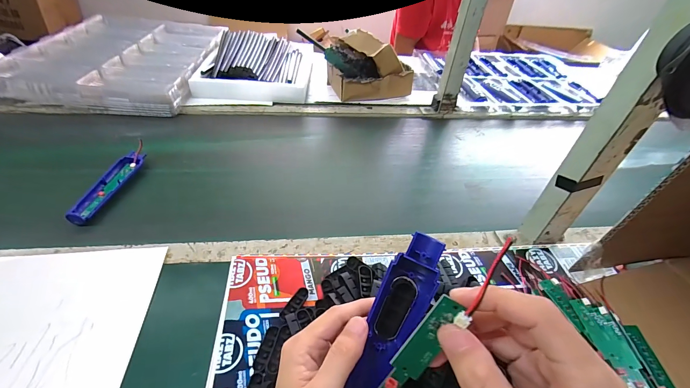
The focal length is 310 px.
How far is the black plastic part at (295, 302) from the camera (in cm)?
37.9
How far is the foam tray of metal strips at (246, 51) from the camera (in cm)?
92.5
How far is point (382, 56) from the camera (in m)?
0.797
